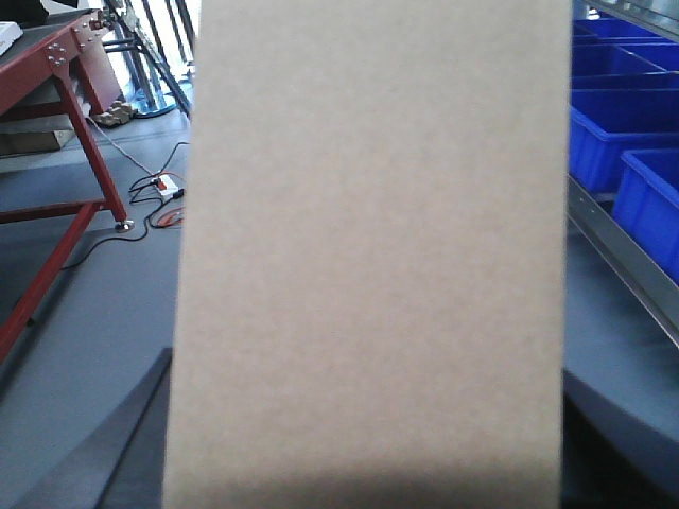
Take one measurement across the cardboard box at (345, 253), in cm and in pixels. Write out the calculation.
Real size ≈ 5.4 cm
Edge pixels: (182, 250), (564, 259)
Size in pixels = sqrt((564 - 182)^2 + (259 - 250)^2) = 382 px
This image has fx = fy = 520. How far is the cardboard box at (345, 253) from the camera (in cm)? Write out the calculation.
Distance = focal length * real size / size in pixels = 520 * 5.4 / 382 = 7.4 cm
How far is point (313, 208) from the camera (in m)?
0.074
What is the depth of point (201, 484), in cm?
7.2
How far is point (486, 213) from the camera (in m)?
0.074
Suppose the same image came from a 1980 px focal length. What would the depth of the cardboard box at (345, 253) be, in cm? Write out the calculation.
Distance = focal length * real size / size in pixels = 1980 * 5.4 / 382 = 28.0 cm
